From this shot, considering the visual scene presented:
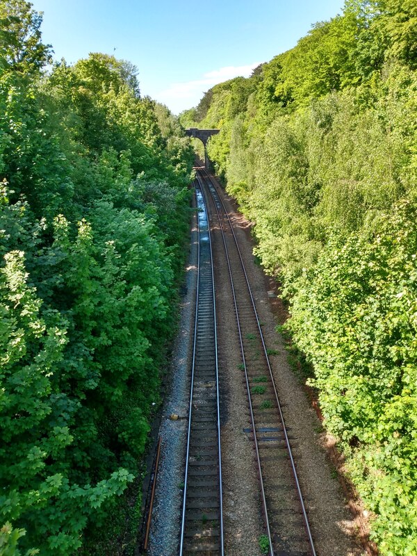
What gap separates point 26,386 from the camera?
695cm

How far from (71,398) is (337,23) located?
3335 centimetres

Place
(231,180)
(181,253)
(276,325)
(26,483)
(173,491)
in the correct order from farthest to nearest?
(231,180), (181,253), (276,325), (173,491), (26,483)

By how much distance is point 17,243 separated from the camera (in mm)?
9836

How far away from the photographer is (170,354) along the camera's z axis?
18.2m

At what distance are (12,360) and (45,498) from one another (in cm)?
246

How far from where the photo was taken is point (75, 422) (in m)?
9.83

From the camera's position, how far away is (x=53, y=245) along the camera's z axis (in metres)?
10.2

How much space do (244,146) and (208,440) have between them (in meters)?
35.0

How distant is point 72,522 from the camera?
702 cm

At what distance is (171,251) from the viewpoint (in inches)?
1048

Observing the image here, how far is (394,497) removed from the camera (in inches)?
312

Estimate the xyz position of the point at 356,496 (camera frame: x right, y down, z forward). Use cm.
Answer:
(432, 637, 1085)

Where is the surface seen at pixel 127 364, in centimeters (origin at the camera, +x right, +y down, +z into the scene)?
(-243, 259, 1117)

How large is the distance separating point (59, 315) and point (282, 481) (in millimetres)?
8432

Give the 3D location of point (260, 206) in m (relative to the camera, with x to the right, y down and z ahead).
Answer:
(3.77, -5.17, 26.78)

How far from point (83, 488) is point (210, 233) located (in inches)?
1153

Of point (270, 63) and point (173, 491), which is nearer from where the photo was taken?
point (173, 491)

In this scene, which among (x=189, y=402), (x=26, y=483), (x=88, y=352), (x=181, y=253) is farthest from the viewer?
(x=181, y=253)

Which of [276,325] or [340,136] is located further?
[276,325]

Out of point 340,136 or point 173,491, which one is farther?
point 340,136

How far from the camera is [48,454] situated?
7438 millimetres

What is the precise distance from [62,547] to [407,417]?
7.30 meters
